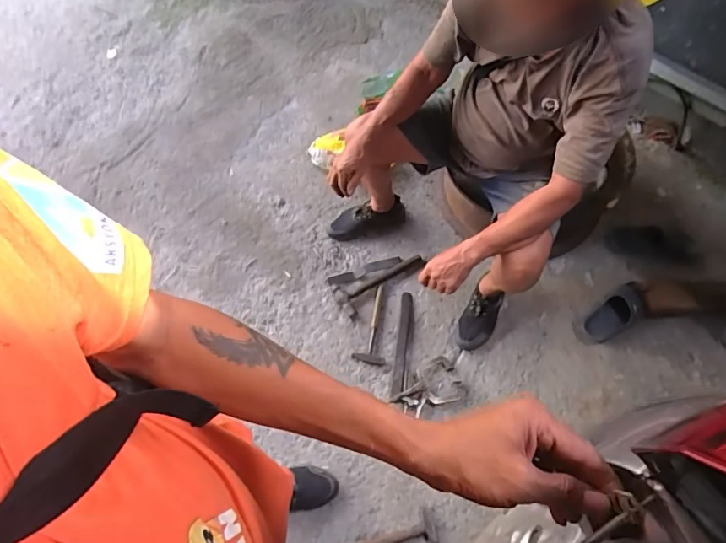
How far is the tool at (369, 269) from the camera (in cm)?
159.2
